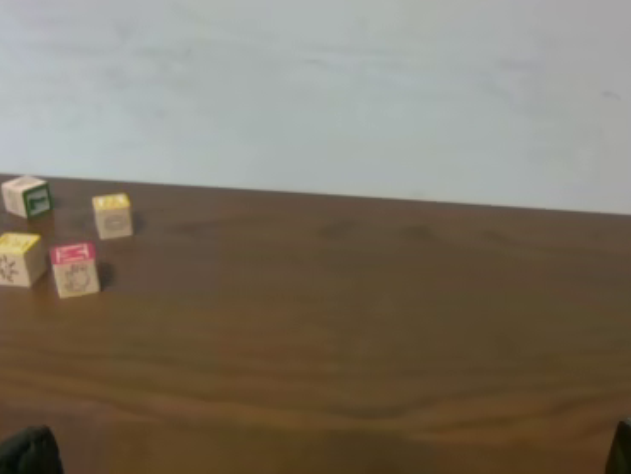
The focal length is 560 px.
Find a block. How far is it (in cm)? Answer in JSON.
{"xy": [14, 256], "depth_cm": 41.6}
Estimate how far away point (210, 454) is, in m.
0.302
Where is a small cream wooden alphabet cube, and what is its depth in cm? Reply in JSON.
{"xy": [113, 203], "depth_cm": 48.9}
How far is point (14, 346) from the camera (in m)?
0.368
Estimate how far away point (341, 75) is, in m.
0.551
